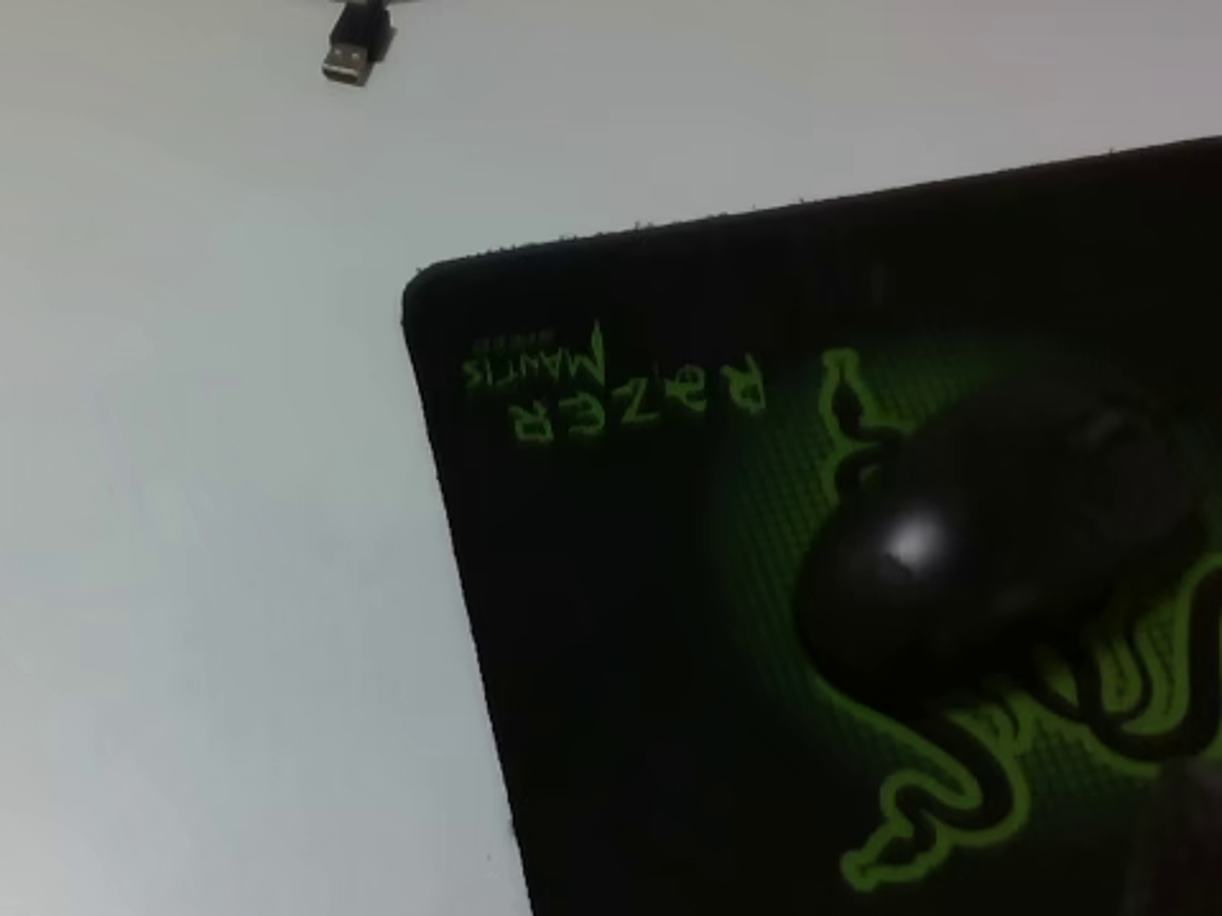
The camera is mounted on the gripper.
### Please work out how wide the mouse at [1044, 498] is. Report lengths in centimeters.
6.0 centimeters

